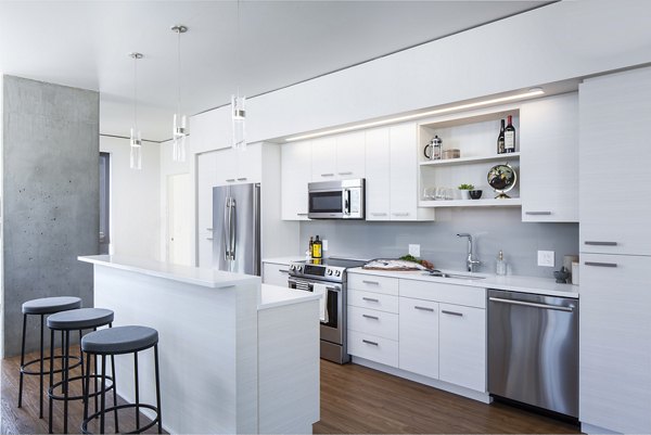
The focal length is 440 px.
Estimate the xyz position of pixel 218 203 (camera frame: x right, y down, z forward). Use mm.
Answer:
(-1291, -170, 5371)

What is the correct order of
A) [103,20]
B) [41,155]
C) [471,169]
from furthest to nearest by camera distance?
[41,155] → [471,169] → [103,20]

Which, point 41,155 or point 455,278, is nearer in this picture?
point 455,278

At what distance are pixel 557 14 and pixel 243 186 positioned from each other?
3397mm

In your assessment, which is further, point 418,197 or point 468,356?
point 418,197

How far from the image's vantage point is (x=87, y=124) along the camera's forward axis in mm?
4746

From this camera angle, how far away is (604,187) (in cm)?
258

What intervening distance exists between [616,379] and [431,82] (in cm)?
230

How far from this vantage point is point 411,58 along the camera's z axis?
353cm

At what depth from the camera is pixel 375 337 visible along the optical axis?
372 centimetres

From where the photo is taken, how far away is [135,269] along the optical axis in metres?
2.63

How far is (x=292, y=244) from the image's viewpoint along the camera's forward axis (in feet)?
17.0

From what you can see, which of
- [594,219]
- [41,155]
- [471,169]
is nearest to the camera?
[594,219]

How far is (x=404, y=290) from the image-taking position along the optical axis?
3516mm

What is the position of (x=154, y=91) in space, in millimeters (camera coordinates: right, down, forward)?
(-1863, -1372, 4848)

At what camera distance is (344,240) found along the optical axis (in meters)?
4.75

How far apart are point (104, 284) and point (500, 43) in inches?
136

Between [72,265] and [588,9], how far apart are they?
4.92 m

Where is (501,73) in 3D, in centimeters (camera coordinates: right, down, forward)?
(119, -98, 301)

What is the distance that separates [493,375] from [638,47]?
7.15 ft

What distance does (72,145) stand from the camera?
463 cm

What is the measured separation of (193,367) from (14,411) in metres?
1.50

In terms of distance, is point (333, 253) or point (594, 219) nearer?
point (594, 219)
